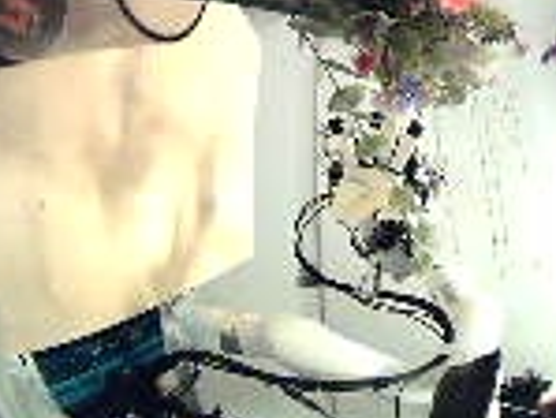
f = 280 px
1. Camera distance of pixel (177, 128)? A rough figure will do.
around 573 millimeters
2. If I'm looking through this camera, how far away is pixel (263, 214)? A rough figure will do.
around 1456 millimeters
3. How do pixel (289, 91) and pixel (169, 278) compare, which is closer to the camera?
pixel (169, 278)
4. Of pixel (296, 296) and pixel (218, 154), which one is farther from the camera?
pixel (296, 296)
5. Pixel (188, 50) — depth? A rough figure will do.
around 552 millimeters
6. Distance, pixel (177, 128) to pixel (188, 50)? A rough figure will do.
around 167 millimeters
